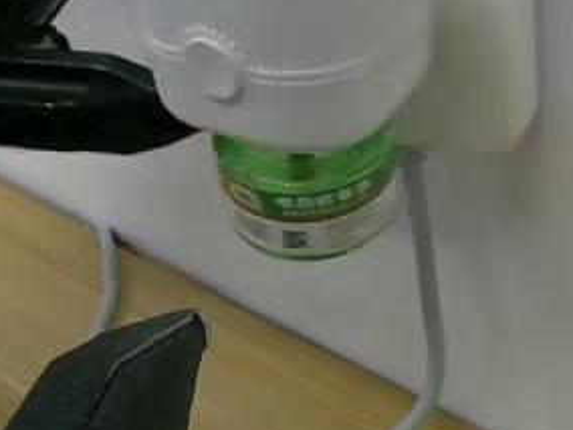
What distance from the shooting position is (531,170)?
25.6 cm

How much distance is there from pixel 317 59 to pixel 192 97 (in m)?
0.032

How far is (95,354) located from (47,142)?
15.7 centimetres

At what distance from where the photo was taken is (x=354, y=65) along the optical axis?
0.174 m

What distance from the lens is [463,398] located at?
0.358 metres

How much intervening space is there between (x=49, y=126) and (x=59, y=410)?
16.3 centimetres

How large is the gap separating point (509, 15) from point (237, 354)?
26.5cm

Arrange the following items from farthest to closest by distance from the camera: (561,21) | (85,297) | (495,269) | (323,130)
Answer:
(85,297) → (495,269) → (561,21) → (323,130)

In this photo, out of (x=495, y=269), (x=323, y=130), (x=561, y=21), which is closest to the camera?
(x=323, y=130)

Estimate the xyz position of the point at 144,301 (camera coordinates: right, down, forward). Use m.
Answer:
(-0.080, 0.051, 0.466)

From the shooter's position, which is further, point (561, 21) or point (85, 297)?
point (85, 297)

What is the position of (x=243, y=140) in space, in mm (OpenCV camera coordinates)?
(-10, -17, 190)

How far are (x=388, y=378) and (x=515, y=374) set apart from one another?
0.086m

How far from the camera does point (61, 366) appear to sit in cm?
8.5

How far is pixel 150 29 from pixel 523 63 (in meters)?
0.105

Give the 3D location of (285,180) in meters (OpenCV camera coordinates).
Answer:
(0.000, -0.008, 0.199)

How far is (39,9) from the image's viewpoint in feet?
0.870

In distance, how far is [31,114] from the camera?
0.226 m

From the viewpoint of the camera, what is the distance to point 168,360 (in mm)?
93

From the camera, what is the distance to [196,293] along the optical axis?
0.466 metres

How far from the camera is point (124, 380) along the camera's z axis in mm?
82
